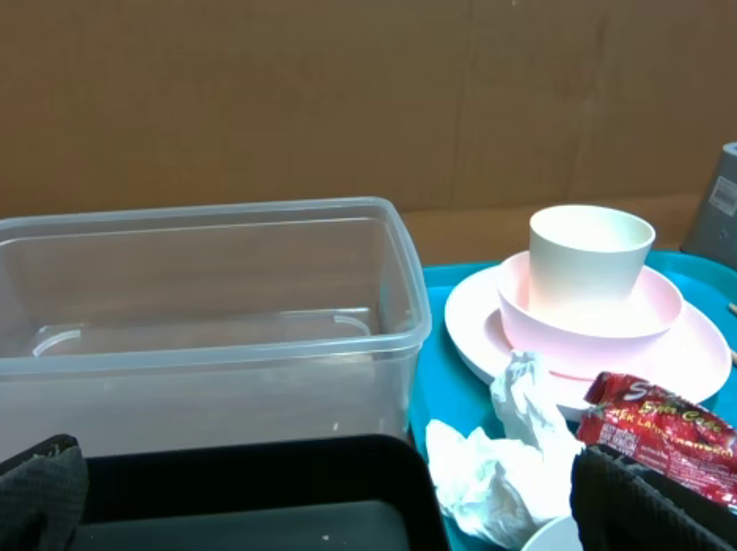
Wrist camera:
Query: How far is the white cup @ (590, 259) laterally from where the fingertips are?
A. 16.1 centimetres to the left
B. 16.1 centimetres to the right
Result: B. 16.1 centimetres to the right
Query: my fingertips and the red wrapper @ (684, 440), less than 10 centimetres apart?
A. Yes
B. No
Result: B. No
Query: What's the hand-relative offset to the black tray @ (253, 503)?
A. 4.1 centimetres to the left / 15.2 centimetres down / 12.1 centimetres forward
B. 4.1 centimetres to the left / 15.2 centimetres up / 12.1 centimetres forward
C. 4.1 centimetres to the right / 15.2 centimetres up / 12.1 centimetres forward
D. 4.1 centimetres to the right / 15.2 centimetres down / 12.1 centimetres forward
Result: A. 4.1 centimetres to the left / 15.2 centimetres down / 12.1 centimetres forward
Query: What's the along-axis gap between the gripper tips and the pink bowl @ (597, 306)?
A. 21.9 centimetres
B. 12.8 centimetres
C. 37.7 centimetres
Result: A. 21.9 centimetres
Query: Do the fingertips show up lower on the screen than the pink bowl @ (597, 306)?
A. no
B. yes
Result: B. yes
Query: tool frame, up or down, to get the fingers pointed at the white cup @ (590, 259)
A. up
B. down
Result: B. down
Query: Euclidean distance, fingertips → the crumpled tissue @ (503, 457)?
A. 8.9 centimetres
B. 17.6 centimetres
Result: B. 17.6 centimetres
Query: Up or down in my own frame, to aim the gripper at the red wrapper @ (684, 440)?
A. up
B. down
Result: B. down
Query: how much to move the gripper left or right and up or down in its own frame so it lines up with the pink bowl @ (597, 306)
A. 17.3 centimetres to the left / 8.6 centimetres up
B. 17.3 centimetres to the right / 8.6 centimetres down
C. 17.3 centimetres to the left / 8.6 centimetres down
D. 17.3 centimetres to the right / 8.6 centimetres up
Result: B. 17.3 centimetres to the right / 8.6 centimetres down
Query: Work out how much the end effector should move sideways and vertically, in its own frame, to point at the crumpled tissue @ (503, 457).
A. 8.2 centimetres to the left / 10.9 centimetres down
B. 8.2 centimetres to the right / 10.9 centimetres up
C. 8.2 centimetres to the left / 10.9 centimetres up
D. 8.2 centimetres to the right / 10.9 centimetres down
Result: D. 8.2 centimetres to the right / 10.9 centimetres down
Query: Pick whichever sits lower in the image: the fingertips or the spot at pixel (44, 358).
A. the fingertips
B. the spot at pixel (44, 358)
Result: A. the fingertips
